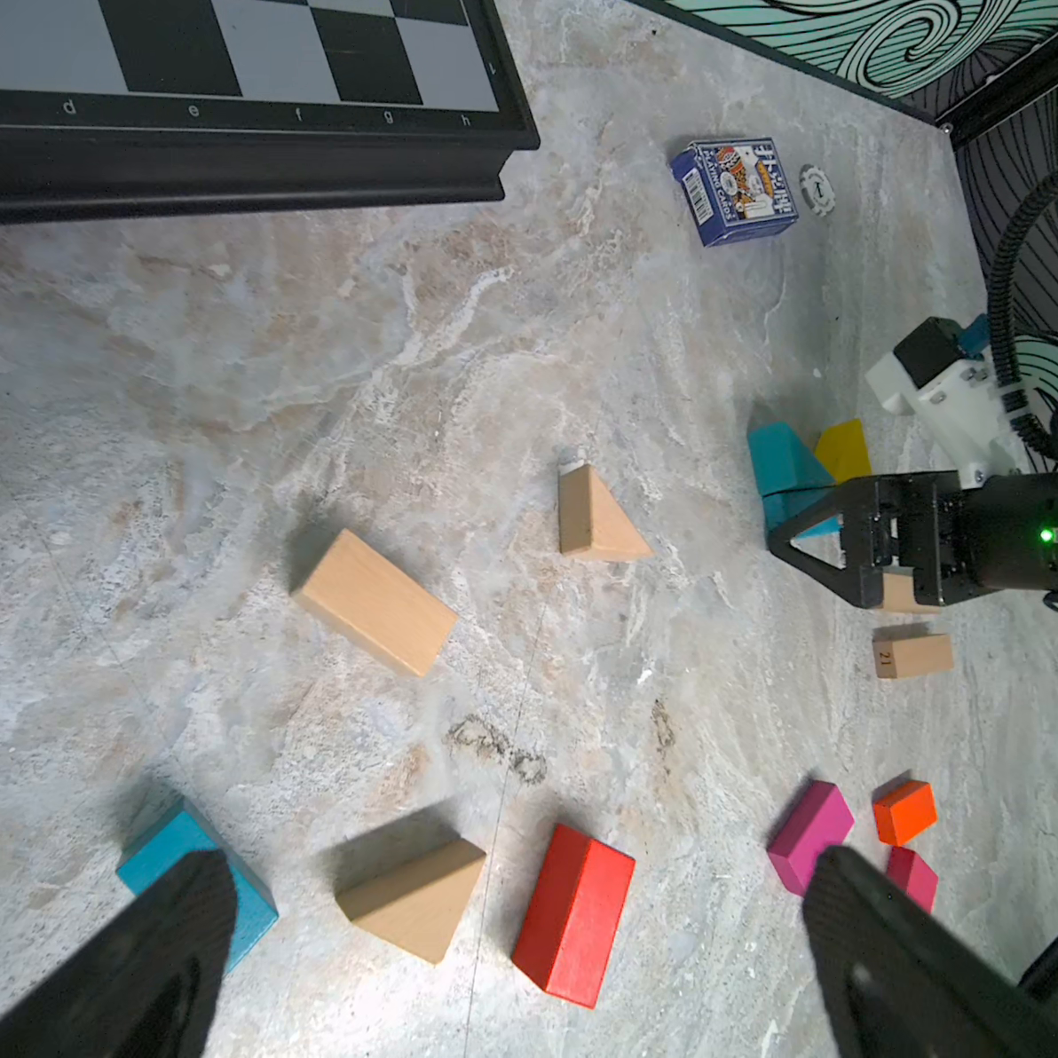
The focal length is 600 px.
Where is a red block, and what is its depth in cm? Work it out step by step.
Position in the image: (575, 908)
Opposite edges: (531, 901), (616, 929)
Span in the image = √((616 - 531)² + (929 - 901)²) = 89 px
Actual span ≈ 3.9 cm
Distance = focal length × actual span / span in the image = 600 × 3.9 / 89 = 26.3 cm
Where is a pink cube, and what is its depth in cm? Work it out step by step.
Position in the image: (818, 826)
Opposite edges: (781, 879), (841, 793)
Span in the image = √((841 - 781)² + (879 - 793)²) = 105 px
Actual span ≈ 6.2 cm
Distance = focal length × actual span / span in the image = 600 × 6.2 / 105 = 35.4 cm
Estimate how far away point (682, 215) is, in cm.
39.7
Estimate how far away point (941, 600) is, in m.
0.319
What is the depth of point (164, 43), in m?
0.219
